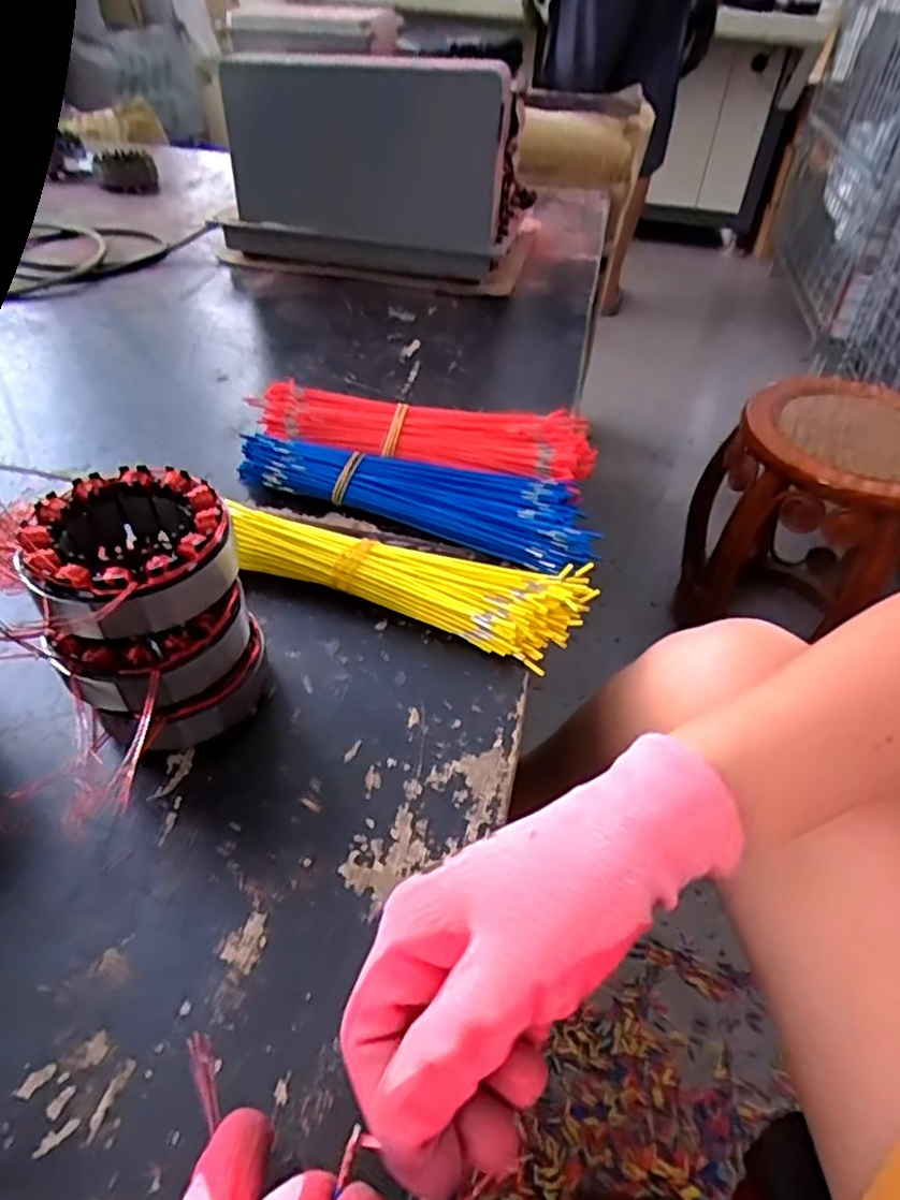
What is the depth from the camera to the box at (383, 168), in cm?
76.7
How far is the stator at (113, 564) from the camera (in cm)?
31.7
